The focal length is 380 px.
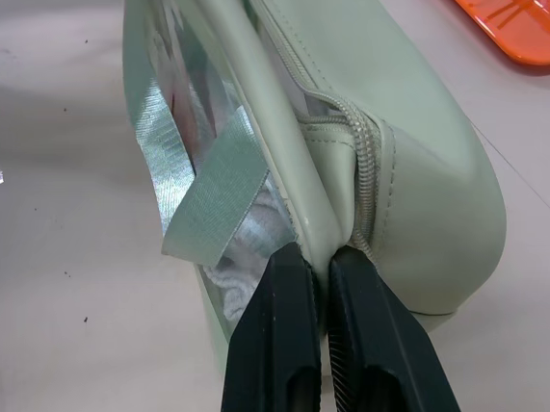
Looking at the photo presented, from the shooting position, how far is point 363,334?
2.46 inches

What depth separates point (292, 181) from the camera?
0.085 meters

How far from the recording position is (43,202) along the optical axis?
25.7 centimetres

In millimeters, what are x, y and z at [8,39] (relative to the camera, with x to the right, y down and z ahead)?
(-252, -157, 359)

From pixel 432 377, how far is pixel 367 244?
4.5 centimetres

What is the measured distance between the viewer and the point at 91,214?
252 mm

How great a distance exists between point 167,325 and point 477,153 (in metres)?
0.179

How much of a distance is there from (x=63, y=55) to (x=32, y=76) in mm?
35

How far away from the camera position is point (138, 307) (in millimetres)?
218

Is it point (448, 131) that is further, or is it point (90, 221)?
point (90, 221)

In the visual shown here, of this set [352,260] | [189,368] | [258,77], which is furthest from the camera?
[189,368]

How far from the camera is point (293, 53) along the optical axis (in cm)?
11.4

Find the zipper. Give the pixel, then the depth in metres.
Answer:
(365,168), 0.092 metres

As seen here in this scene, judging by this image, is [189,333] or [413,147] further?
[189,333]

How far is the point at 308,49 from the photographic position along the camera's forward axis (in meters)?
0.117

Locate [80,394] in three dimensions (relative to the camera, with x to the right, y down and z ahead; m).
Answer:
(-0.101, 0.098, 0.192)

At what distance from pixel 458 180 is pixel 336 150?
0.035 meters

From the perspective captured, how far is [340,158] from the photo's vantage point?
0.093m
